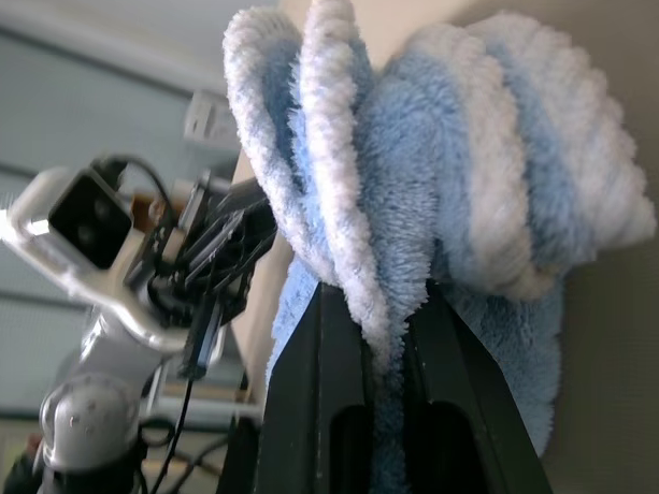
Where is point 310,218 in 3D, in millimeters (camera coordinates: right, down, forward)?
(-3, -5, 72)

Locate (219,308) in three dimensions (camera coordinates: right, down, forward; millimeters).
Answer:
(-54, 30, 209)

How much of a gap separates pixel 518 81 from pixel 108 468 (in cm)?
32.3

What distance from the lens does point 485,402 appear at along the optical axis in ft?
0.20

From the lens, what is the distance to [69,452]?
260 millimetres

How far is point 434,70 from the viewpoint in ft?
0.23

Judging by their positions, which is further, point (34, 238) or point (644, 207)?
point (34, 238)

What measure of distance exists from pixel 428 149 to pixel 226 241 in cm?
12.9

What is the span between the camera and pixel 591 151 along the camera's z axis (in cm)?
6.2

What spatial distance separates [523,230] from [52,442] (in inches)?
12.01

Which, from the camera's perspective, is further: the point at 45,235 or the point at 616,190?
the point at 45,235

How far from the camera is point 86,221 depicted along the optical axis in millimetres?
197

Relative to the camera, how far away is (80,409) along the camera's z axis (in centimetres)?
25.5

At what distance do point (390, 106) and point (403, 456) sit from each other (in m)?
0.06

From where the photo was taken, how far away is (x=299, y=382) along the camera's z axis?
61mm

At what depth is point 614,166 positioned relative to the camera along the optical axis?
0.06 metres

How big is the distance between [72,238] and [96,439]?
149 mm

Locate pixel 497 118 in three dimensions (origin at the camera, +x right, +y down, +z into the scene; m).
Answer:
(0.026, -0.020, 0.066)

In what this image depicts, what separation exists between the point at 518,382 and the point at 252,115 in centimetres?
7.5

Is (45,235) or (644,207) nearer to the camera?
(644,207)

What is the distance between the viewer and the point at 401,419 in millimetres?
66
